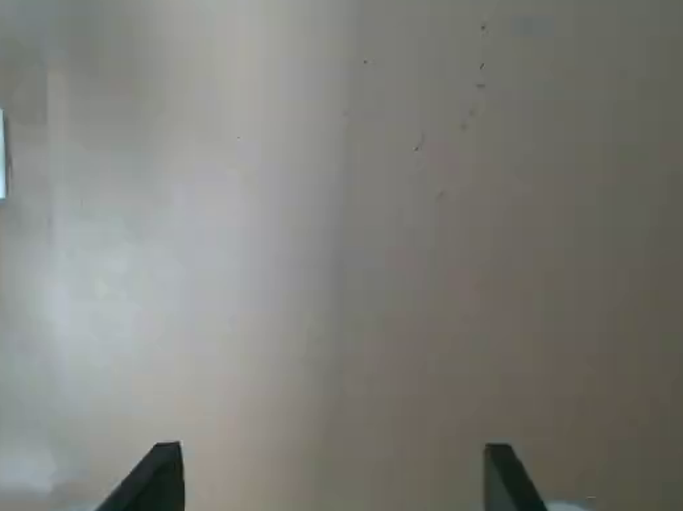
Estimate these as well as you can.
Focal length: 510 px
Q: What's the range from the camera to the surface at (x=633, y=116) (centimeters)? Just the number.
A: 51.0
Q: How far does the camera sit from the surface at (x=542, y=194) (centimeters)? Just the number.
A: 53.4
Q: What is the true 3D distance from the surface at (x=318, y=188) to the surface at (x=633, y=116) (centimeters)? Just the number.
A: 33.5
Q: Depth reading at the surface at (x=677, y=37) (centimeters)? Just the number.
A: 49.3
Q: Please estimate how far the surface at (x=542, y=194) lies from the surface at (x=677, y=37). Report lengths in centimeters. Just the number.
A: 19.7
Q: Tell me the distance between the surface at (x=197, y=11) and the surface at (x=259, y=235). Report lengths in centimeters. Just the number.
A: 23.9
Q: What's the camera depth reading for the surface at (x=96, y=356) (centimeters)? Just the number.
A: 62.1
